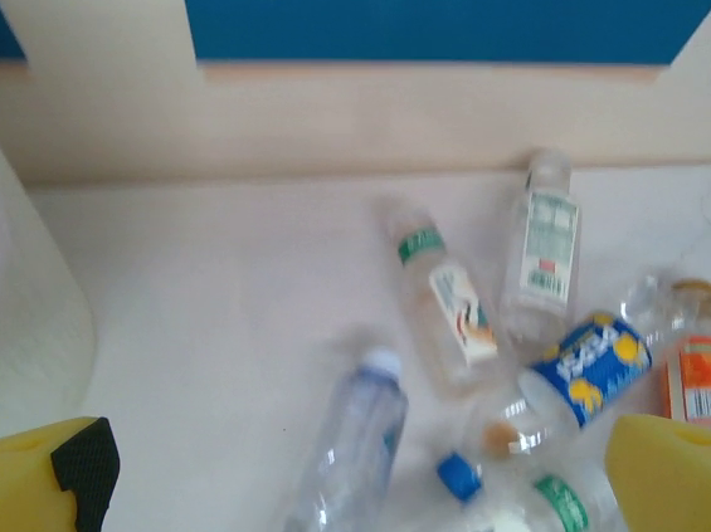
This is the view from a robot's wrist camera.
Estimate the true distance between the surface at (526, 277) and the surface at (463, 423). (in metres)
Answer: 0.123m.
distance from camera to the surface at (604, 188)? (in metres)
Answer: 0.530m.
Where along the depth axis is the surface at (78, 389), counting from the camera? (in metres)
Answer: 0.360m.
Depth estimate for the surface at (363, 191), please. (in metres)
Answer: 0.496m.
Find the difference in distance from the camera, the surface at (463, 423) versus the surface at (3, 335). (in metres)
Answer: 0.137m.
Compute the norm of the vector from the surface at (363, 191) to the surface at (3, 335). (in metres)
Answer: 0.329m.
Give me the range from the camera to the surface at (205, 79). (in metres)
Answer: 0.401m.
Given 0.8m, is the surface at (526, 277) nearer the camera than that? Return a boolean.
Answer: True
